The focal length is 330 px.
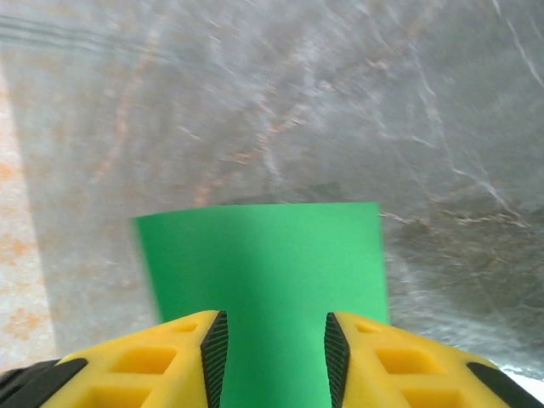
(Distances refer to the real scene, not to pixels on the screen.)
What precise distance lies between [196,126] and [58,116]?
0.282m

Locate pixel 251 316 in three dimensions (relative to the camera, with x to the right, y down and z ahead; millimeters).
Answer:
(-12, 58, 167)

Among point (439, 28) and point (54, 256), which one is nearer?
point (439, 28)

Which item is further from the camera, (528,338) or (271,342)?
(271,342)

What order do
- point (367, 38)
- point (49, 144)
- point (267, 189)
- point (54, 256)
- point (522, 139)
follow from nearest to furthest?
1. point (522, 139)
2. point (367, 38)
3. point (267, 189)
4. point (49, 144)
5. point (54, 256)

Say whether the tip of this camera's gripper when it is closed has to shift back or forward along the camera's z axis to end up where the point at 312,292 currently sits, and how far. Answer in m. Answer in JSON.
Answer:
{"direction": "forward", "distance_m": 0.045}

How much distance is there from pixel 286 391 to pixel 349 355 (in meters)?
0.104

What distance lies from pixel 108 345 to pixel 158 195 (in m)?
0.165

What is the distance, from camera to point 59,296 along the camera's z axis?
50.7cm

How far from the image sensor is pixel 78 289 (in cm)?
42.0

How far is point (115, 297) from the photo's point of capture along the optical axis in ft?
1.053

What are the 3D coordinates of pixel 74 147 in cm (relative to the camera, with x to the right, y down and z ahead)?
(-21.0, -5.6, 34.4)

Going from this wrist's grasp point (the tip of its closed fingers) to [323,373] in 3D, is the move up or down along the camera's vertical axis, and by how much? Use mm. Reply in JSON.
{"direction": "down", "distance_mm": 38}

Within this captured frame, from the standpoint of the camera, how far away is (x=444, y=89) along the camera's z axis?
94 mm

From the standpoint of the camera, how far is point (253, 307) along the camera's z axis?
0.165m

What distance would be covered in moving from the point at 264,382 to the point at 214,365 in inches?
3.65

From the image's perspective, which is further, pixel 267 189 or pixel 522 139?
pixel 267 189

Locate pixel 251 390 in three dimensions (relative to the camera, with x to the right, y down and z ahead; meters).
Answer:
(-0.013, 0.100, 0.175)

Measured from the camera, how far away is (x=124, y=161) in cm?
25.7

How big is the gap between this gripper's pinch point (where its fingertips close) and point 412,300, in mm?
48

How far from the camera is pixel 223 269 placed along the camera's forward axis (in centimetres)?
17.7

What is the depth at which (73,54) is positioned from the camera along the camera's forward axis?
304 millimetres

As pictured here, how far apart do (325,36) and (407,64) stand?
3.4 cm

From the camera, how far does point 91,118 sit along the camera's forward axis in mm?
296

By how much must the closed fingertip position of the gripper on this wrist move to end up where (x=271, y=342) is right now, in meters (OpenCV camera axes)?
(-0.002, 0.033, 0.067)

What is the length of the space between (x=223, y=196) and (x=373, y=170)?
86 mm

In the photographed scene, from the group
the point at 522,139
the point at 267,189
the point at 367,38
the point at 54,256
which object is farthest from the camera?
the point at 54,256
